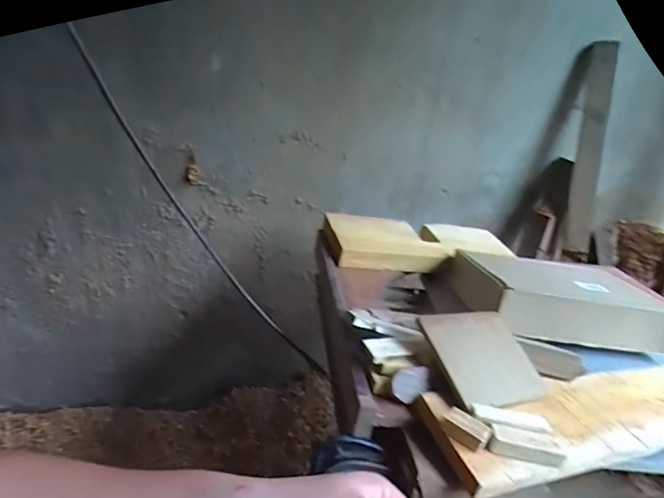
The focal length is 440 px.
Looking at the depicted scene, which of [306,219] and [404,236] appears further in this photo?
[306,219]

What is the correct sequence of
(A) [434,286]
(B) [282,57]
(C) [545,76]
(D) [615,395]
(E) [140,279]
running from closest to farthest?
(D) [615,395]
(B) [282,57]
(A) [434,286]
(C) [545,76]
(E) [140,279]

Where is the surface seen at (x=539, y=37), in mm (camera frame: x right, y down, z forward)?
(439, -448, 942)

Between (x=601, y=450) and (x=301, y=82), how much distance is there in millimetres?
736

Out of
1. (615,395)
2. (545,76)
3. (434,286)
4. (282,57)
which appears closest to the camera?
(615,395)

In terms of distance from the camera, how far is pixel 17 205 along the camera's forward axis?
3.232 ft

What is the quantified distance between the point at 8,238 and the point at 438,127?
101.9 cm

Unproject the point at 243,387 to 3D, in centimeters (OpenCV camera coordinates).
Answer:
(-25.3, 39.4, 126.4)

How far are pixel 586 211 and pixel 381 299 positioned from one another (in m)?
0.628

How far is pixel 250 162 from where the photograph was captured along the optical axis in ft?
3.106

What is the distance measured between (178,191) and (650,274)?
46.40 inches

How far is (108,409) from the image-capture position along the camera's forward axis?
125.2 centimetres

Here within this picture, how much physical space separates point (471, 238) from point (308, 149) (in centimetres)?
39.7

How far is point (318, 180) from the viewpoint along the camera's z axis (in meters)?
1.032

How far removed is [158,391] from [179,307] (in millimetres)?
280

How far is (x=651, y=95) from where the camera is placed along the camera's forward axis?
39.47 inches

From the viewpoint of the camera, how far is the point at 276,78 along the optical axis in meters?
0.790

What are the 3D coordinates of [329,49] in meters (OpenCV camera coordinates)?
(-0.005, -0.379, 0.843)

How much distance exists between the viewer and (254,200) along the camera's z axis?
1.041 metres

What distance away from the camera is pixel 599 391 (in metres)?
0.534

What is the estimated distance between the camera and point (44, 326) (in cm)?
113.1

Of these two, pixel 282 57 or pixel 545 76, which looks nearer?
pixel 282 57

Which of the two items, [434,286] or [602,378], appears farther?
[434,286]
